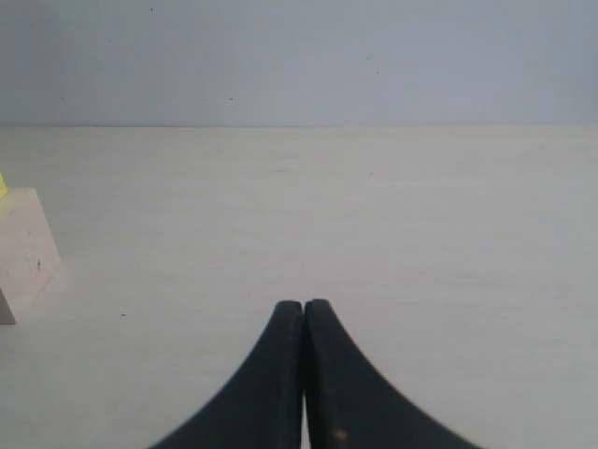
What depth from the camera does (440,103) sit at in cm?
66.6

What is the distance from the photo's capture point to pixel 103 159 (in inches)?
24.00

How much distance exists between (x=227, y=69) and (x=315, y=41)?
12.8 centimetres

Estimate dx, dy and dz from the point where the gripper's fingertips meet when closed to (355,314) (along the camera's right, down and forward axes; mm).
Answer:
(45, 53, 248)

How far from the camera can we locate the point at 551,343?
342 mm

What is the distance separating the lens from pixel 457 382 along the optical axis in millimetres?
315

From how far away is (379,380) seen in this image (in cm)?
8.0

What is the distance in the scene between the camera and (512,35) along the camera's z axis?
609 mm

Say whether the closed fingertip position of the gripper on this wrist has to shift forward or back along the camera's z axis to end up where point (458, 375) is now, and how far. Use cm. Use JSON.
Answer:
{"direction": "forward", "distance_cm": 19.9}

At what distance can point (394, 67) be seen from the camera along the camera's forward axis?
0.639 m

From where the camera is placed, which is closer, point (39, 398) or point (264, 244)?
point (39, 398)

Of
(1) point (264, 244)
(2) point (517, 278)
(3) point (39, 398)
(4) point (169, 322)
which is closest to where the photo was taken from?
(3) point (39, 398)

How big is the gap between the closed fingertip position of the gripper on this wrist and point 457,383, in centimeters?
23.7

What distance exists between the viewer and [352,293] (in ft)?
1.274

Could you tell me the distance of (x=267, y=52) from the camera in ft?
2.074

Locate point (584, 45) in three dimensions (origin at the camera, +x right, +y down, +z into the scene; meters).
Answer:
(0.379, -0.212, 0.613)

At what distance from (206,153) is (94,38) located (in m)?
0.217

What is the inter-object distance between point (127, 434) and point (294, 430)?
0.265 meters

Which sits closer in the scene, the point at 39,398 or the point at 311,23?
the point at 39,398

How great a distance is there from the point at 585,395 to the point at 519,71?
467 millimetres

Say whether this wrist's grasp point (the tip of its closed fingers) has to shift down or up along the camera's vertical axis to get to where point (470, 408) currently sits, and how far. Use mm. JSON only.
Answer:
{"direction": "down", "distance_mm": 96}

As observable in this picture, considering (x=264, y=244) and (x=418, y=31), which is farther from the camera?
(x=418, y=31)

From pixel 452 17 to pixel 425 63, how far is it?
64mm

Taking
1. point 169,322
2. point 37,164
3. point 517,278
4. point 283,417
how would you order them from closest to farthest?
point 283,417 → point 169,322 → point 517,278 → point 37,164

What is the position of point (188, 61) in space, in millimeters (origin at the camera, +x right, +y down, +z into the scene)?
(-151, -201, 642)

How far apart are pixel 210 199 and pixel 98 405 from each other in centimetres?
25.9

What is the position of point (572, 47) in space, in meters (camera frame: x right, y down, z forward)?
(0.364, -0.210, 0.615)
